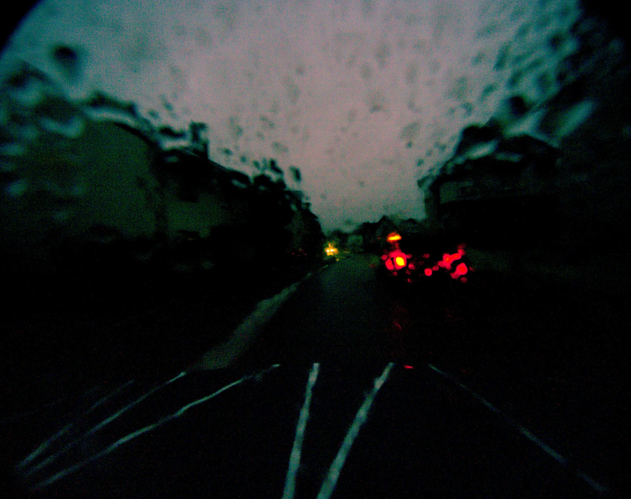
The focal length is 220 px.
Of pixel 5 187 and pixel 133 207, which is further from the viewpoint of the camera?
pixel 5 187

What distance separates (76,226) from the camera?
982 centimetres

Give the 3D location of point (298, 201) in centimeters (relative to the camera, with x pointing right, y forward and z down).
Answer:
(-292, 3602, -818)

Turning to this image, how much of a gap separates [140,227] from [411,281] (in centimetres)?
1071

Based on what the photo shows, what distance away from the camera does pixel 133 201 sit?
923 cm

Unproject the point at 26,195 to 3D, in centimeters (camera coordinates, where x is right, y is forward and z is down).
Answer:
(-1327, 1015, -260)

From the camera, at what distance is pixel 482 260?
11.0 metres

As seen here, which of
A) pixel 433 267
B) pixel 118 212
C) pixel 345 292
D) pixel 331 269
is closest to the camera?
pixel 433 267

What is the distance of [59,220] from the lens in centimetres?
994

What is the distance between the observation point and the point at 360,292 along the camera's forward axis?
341 inches

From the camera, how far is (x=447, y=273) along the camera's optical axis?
21.0 feet

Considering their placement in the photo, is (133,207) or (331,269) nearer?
(133,207)

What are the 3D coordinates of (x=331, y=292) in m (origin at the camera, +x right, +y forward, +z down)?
(0.60, 8.84, 1.63)

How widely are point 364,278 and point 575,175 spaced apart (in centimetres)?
1058

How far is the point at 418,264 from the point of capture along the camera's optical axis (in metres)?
6.50

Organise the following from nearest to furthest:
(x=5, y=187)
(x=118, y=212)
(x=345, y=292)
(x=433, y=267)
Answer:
(x=433, y=267) < (x=345, y=292) < (x=118, y=212) < (x=5, y=187)

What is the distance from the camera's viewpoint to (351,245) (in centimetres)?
7809

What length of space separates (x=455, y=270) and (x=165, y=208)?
449 inches

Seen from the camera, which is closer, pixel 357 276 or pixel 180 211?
pixel 180 211

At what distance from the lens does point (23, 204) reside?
33.6 ft

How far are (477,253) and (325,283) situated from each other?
7.98m

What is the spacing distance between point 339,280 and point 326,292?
324cm

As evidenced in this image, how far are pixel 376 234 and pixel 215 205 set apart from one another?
49065mm
